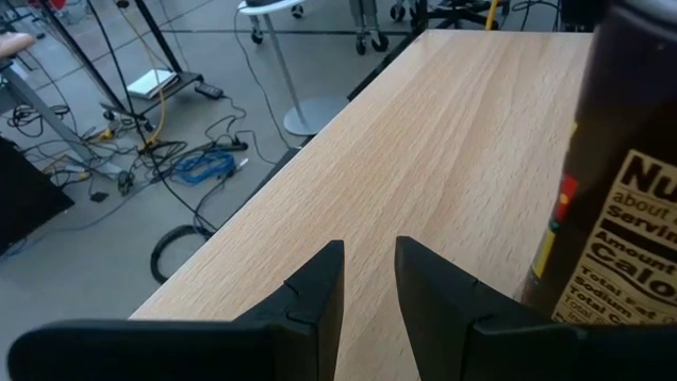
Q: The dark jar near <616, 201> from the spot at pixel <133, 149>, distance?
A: 2.53 m.
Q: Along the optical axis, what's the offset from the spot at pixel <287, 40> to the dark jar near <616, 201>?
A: -2.92 m.
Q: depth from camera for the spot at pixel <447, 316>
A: 0.07 m.
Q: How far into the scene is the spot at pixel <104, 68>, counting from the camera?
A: 2.75 m.
